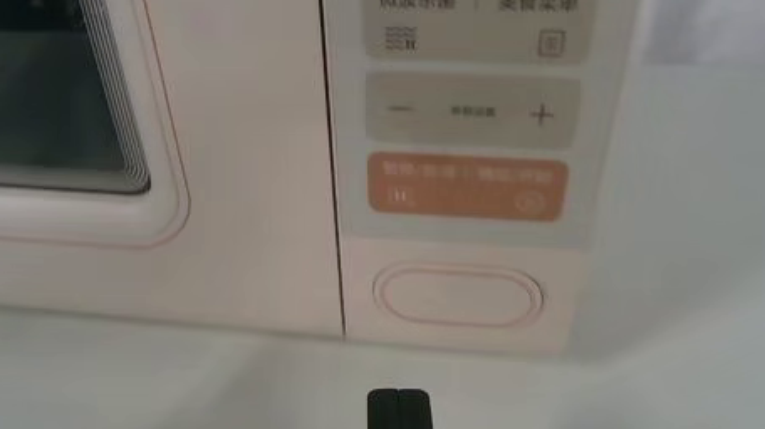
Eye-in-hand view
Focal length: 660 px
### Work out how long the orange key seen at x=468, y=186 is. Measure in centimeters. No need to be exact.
It's 6cm long.

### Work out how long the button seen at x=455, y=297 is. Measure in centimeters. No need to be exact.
It's 6cm long.

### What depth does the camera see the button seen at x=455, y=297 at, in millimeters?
Estimated at 225mm.

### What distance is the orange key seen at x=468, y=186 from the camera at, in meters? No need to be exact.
Its depth is about 0.20m.

